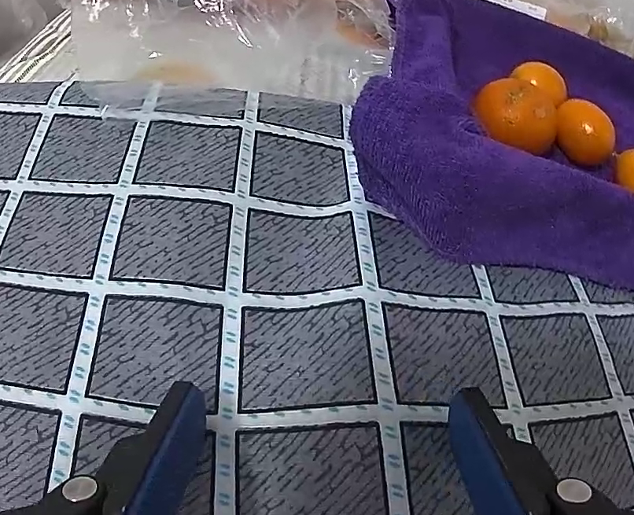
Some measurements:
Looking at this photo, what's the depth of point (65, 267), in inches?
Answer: 5.5in
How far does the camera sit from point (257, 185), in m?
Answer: 0.174m
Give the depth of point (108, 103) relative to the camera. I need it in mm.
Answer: 183mm
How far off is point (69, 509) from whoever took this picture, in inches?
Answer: 2.6in
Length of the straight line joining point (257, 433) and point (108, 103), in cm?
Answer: 14.7cm
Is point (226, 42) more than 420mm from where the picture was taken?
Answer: Nope
